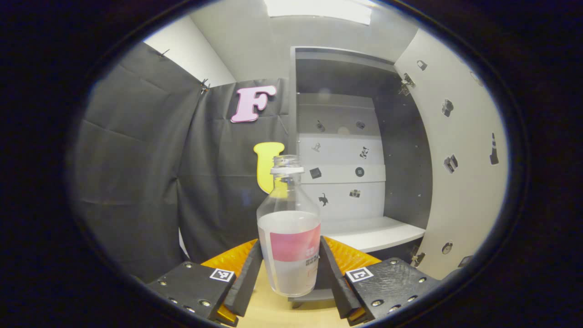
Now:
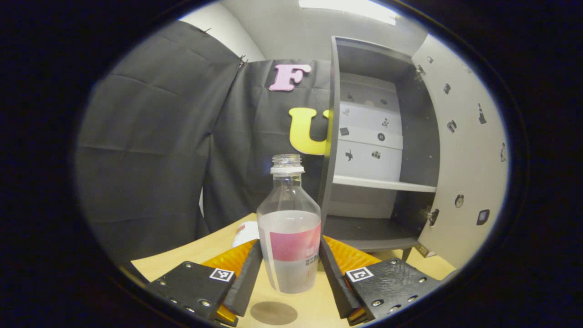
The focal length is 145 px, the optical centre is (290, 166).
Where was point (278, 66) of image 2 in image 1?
[239, 91]
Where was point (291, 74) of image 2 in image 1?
[254, 100]
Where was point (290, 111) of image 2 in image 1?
[255, 147]
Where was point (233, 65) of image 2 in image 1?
[194, 93]
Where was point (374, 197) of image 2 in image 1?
hidden
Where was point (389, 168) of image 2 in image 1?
[371, 205]
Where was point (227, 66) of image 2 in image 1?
[188, 95]
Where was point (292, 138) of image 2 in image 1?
[260, 181]
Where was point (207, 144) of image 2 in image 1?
[175, 190]
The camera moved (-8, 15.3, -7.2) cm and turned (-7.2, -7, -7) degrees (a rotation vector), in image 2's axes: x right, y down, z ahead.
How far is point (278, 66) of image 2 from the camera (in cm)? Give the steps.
In image 1: (239, 91)
Lens distortion: too large to triangulate
Estimated depth ≈ 92.3 cm
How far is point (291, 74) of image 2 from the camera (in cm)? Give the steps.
In image 1: (254, 100)
Lens distortion: too large to triangulate
Estimated depth ≈ 89.9 cm
